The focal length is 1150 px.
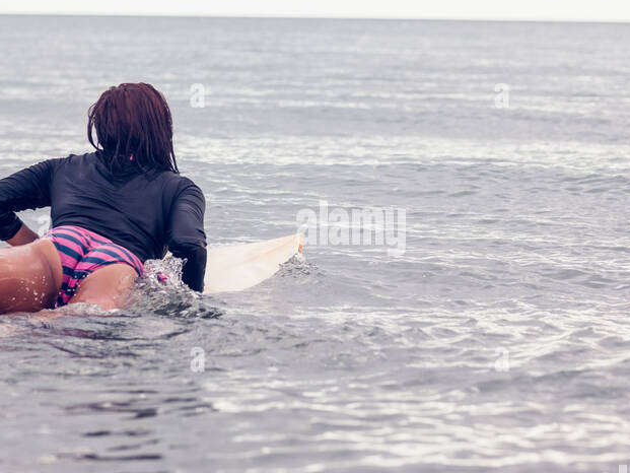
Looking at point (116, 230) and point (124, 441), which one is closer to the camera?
point (124, 441)

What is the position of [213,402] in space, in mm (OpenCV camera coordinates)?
(-680, 1114, 7691)

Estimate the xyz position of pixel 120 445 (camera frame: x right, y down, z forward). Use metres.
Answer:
(-1.16, 1.24, 6.84)

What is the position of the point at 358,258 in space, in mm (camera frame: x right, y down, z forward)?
(519, 260, 13622)

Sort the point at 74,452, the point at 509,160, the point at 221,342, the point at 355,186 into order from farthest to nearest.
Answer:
the point at 509,160 → the point at 355,186 → the point at 221,342 → the point at 74,452

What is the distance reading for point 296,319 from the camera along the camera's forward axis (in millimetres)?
10178

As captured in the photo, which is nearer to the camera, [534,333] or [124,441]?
[124,441]

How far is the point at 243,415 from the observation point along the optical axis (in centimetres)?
745

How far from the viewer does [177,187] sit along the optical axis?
9.40 metres

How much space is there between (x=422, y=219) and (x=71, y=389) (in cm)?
1000

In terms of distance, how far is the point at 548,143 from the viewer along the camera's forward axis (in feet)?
97.5

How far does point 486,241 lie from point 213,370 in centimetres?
741

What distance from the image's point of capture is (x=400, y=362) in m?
8.77

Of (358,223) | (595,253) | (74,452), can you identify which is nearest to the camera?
(74,452)

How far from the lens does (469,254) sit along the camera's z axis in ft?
46.1

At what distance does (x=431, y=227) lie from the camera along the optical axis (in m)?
16.4

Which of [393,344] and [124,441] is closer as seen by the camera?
[124,441]

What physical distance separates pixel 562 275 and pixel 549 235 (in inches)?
119

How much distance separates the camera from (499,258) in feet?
45.1

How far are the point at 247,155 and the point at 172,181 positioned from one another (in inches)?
693

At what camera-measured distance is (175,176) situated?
375 inches

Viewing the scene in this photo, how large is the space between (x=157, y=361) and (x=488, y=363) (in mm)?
2515

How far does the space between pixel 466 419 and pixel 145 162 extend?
3.58 meters
